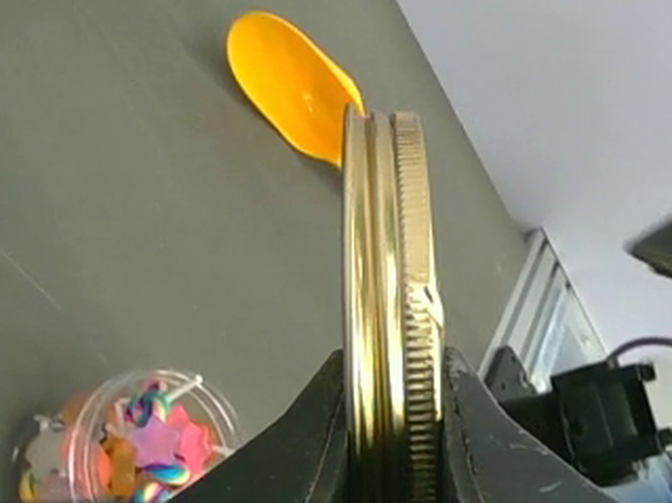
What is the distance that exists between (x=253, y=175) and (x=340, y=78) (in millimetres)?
88

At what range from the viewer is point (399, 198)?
4.36 inches

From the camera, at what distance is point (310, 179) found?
59.3 centimetres

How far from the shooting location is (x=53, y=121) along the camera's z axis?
1.403ft

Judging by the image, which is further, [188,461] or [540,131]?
[540,131]

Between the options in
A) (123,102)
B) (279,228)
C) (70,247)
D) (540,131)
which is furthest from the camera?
(540,131)

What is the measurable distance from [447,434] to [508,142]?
30.58 inches

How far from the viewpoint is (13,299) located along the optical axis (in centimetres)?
37.9

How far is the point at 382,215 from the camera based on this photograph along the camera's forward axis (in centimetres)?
10.9

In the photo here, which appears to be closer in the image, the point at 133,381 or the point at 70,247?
the point at 133,381

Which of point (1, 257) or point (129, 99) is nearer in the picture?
point (1, 257)

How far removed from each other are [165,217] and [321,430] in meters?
0.384

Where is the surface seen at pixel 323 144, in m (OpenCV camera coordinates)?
(-0.008, -0.075, 0.581)

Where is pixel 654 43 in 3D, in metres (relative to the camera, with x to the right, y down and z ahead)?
(0.295, -0.193, 0.743)

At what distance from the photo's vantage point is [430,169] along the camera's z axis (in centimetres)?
74.8

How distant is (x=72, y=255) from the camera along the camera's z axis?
0.412m

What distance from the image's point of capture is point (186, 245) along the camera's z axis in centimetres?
47.5

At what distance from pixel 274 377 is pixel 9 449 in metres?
0.176

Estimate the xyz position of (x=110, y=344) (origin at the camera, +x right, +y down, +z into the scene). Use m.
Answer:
(-0.110, 0.046, 0.412)

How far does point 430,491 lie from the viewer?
0.338 ft

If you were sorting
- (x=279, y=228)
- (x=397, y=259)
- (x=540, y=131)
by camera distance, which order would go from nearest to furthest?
(x=397, y=259) < (x=279, y=228) < (x=540, y=131)

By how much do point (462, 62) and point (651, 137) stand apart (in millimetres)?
201

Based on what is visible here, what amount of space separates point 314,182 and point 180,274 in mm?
161
